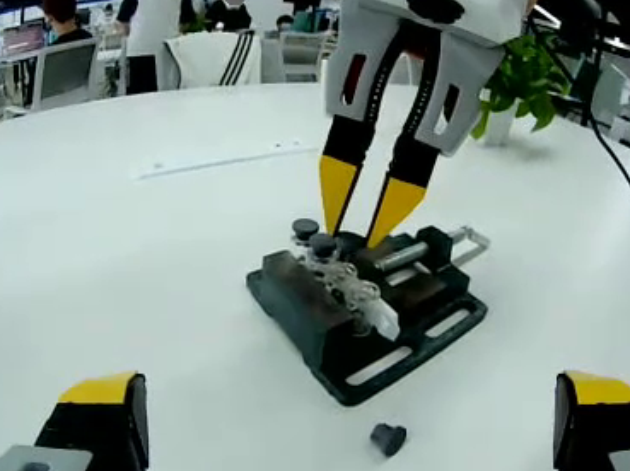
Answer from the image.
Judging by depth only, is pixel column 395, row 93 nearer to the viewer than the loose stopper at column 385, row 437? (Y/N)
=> N
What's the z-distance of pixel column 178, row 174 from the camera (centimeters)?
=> ~46.8 cm
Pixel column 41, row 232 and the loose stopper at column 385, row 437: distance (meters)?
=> ~0.390 m
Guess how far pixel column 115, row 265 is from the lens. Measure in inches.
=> ~11.5 in
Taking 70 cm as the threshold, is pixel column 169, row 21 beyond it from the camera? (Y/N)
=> Y
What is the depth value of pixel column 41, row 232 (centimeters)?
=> ~32.0 cm
